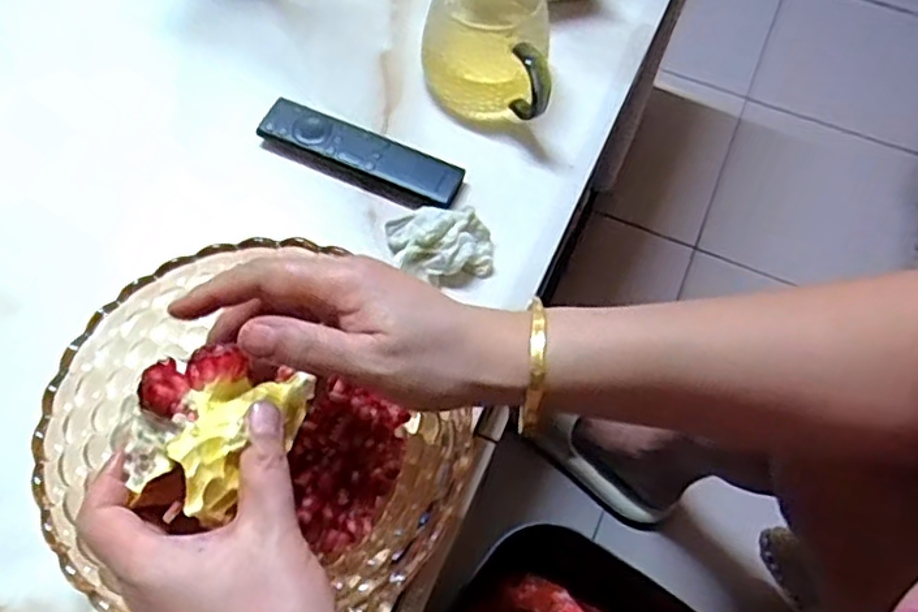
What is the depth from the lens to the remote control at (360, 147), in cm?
55.6
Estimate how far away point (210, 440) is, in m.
0.311
